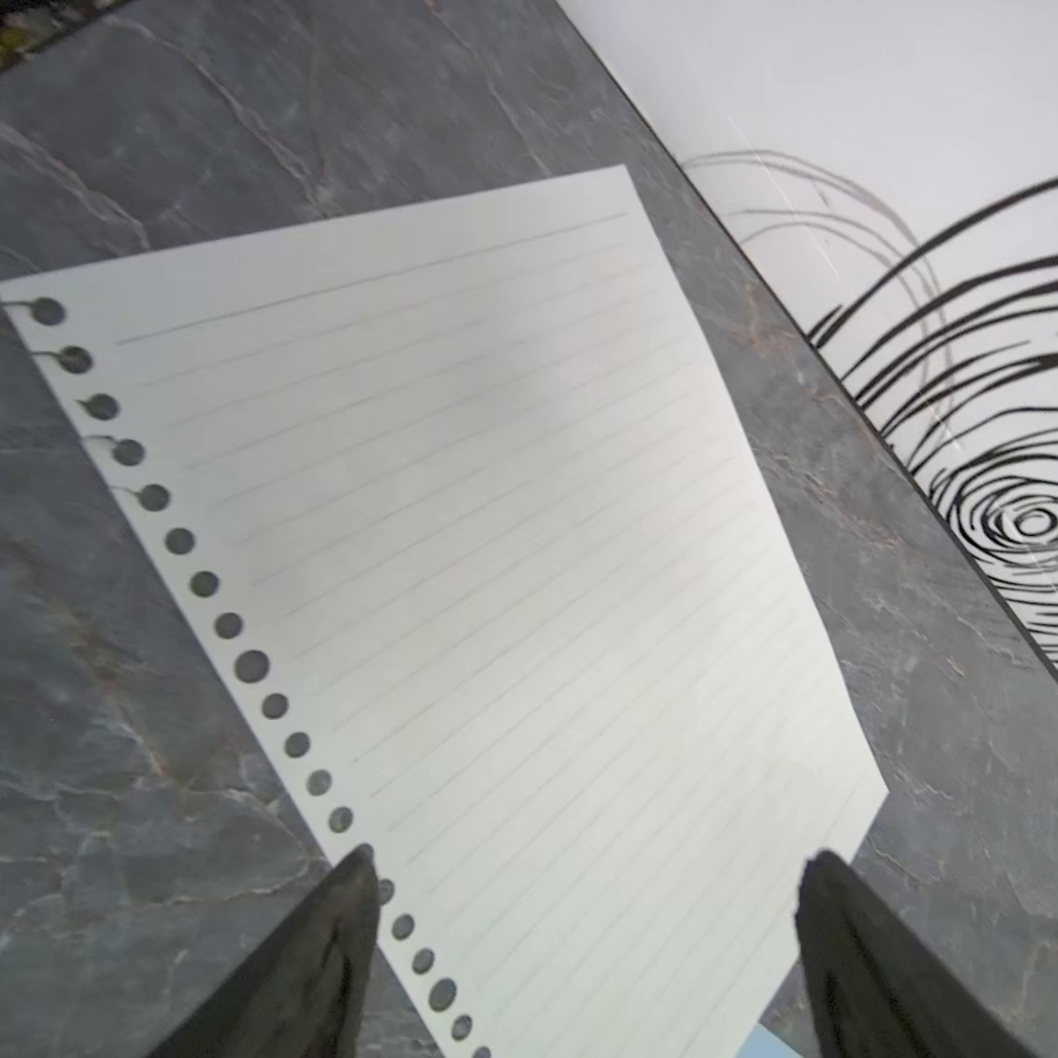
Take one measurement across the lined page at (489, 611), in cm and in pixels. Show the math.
Physical size ≈ 17.5 cm
Endpoints: (250, 725), (763, 482)
Size in the image = √((763 - 250)² + (725 - 482)²) = 568 px
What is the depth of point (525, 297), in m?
0.177
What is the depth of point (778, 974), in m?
0.198
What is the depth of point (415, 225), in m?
0.161
